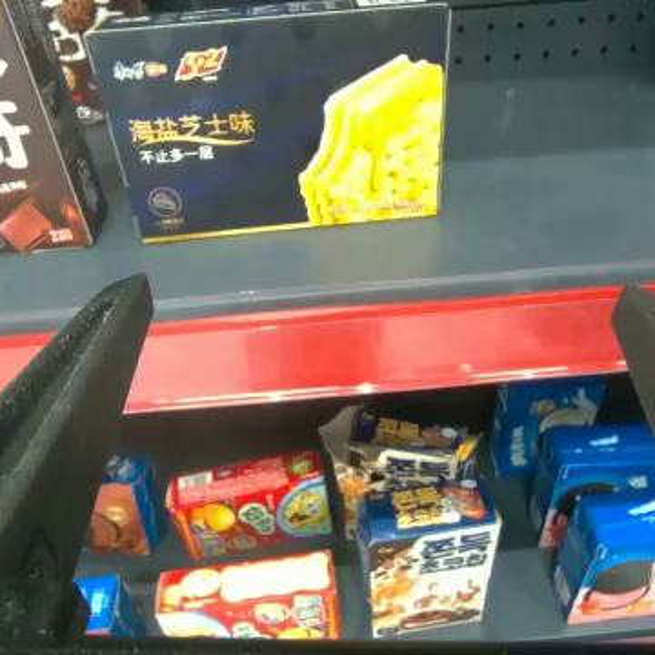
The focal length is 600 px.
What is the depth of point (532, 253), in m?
0.28
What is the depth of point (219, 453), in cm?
60.8
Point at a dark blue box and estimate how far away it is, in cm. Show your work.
Location: (290, 119)
Edges: (113, 134), (444, 103)
Size in pixels = √((444 - 113)² + (134 - 103)²) = 332 px
Physical size ≈ 15.0 cm
Depth = focal length · physical size / size in pixels = 600 · 15.0 / 332 = 27.1 cm
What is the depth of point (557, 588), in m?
0.53
